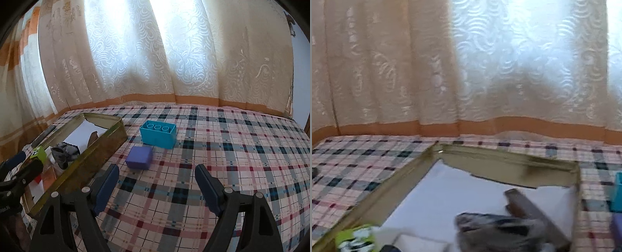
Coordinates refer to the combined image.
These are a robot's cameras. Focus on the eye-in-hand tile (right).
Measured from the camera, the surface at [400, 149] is 45.9 centimetres away.
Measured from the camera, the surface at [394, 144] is 48.7 centimetres away.
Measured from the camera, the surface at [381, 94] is 50.6 centimetres away.
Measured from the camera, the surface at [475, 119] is 47.3 centimetres away.
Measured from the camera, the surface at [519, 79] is 45.7 centimetres away.
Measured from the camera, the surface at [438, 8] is 39.9 centimetres away.
